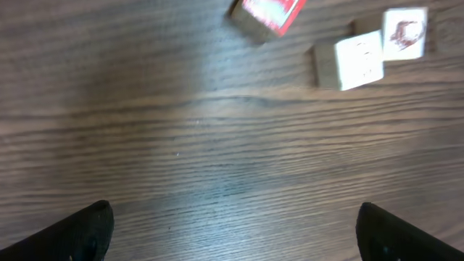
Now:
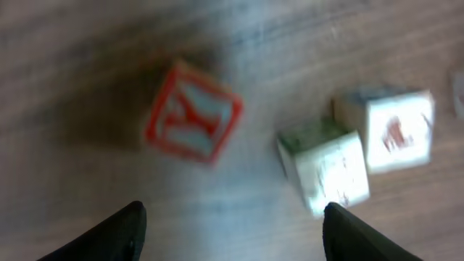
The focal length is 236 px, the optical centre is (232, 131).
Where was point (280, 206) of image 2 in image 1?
[309, 109]
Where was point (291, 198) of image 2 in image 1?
[318, 102]
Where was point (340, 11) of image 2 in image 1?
out of view
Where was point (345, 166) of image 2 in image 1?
[368, 52]
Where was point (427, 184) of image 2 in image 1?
[416, 108]
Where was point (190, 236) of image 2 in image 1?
[238, 126]
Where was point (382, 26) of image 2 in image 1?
out of view
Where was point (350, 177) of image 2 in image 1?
[371, 61]
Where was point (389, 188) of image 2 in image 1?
[389, 106]
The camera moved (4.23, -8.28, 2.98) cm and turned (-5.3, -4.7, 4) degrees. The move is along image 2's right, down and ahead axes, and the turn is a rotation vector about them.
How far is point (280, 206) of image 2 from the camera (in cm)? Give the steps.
In image 1: (309, 109)
Lens distortion: small
With the camera's turn undone = (309, 109) rotated by (5.3, 4.7, -4) degrees = (330, 79)
Disparity in y = 79 - 206 = -127 px
Pixels from centre = 79 - 131 = -52 px
Depth = (focal length * move down - pixels from centre * move ahead) / disparity = (236 * (-8.28) - (-52) * 2.98) / (-127) = (-1954.08 - (-154.96)) / (-127) = -1799.12 / (-127) = 14.2 cm
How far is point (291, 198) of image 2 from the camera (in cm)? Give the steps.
In image 1: (318, 102)
Lens distortion: small
With the camera's turn undone = (318, 102) rotated by (5.3, 4.7, -4) degrees = (339, 71)
Disparity in y = 71 - 198 = -127 px
Pixels from centre = 71 - 131 = -60 px
Depth = (focal length * move down - pixels from centre * move ahead) / disparity = (236 * (-8.28) - (-60) * 2.98) / (-127) = (-1954.08 - (-178.8)) / (-127) = -1775.28 / (-127) = 14.0 cm
